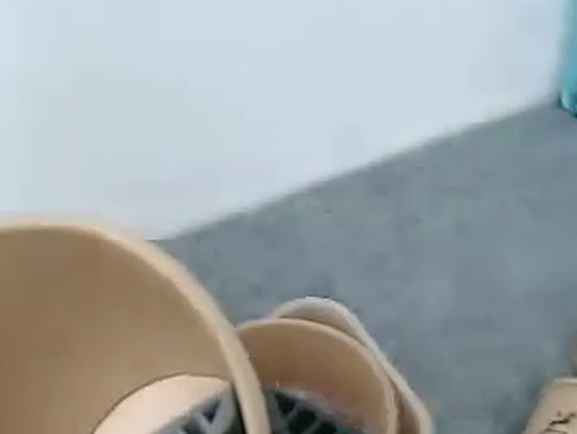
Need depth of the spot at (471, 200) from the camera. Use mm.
Roughly 540 mm from the viewpoint.
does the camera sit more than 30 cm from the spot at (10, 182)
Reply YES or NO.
YES.
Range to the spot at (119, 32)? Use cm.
45.9 cm from the camera.
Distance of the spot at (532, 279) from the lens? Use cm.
Roughly 49.2 cm from the viewpoint.
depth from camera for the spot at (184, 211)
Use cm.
I'd say 56.0 cm.
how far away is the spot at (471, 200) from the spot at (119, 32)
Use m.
~0.242 m
